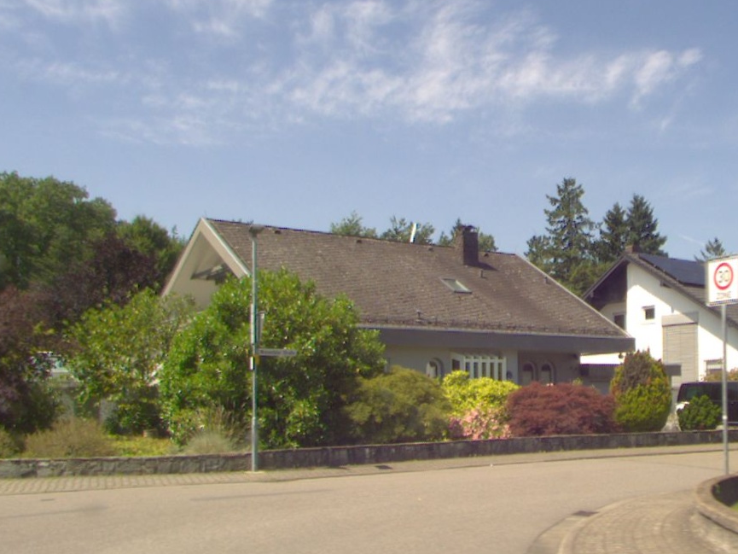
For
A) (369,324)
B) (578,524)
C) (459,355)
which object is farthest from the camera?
(459,355)

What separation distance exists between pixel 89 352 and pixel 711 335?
25.9 m

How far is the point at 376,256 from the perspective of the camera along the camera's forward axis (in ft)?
104

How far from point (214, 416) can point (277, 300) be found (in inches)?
136

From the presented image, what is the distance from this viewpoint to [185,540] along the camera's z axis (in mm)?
9042

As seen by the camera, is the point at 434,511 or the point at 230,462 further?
the point at 230,462

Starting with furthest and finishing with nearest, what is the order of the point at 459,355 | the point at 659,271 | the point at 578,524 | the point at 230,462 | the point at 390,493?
the point at 659,271 → the point at 459,355 → the point at 230,462 → the point at 390,493 → the point at 578,524

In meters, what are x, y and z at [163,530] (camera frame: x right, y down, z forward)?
(-2.34, 2.81, 9.91)

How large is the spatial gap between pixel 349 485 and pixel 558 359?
61.6 ft

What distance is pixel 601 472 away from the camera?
52.5ft

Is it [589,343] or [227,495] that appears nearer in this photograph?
[227,495]

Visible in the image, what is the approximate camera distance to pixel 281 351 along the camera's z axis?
1882cm

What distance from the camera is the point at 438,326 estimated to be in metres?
26.6

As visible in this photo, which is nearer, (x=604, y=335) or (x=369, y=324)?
(x=369, y=324)

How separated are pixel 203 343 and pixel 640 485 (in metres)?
12.1

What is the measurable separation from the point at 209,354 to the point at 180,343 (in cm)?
186

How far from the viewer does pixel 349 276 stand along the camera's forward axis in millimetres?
28792

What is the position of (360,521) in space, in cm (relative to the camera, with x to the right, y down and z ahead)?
(-11, 287, 1017)

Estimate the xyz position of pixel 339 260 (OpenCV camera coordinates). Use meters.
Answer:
(-0.93, -0.51, 30.05)

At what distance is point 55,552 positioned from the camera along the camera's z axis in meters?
8.56

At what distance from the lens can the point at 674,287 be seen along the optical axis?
38009 mm

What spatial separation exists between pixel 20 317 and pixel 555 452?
13.6 m

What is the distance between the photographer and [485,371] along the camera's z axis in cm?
2713
